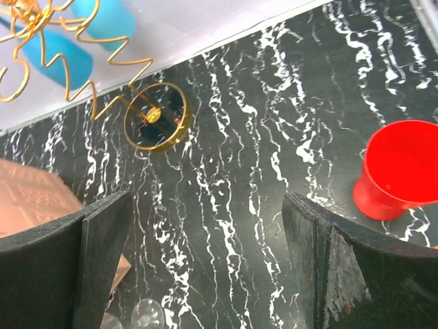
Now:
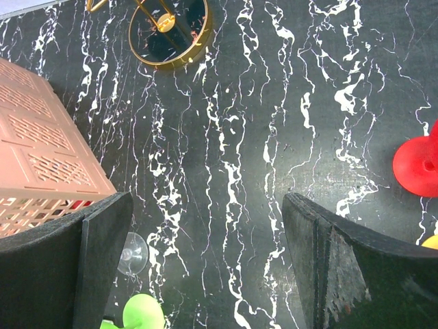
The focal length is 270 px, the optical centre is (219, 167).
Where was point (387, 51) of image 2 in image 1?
[328, 112]
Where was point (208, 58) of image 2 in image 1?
[191, 137]
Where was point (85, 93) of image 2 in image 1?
[92, 180]
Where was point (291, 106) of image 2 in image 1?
[264, 165]
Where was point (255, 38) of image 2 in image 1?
[226, 116]
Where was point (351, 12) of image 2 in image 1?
[294, 87]
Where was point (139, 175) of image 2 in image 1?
[147, 244]
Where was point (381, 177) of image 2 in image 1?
[347, 210]
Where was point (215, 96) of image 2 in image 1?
[202, 166]
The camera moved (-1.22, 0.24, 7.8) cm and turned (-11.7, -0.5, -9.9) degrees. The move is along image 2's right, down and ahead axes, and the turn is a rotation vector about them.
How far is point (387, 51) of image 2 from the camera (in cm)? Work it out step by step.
Match in image 1: (328, 112)
Lens distortion: small
Without the rotation = (328, 112) rotated by (11.7, 0.5, 9.9) degrees = (350, 73)
Shift in x = 350 - 387 = -37 px
Pixels from centre = 350 - 219 = 131 px
Depth = (focal length × move right - pixels from centre × move ahead) / shift = (270 × (-1.22) - 131 × 7.8) / (-37) = (-329.4 - 1021.8) / (-37) = -1351.2 / (-37) = 36.5 cm
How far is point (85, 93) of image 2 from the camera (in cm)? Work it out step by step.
Match in image 1: (92, 180)
Lens distortion: small
Without the rotation = (92, 180) rotated by (11.7, 0.5, 9.9) degrees = (97, 102)
Shift in x = 97 - 85 = 12 px
Pixels from centre = 97 - 219 = -122 px
Depth = (focal length × move right - pixels from centre × move ahead) / shift = (270 × (-1.22) - (-122) × 7.8) / 12 = (-329.4 - (-951.6)) / 12 = 622.2 / 12 = 51.9 cm
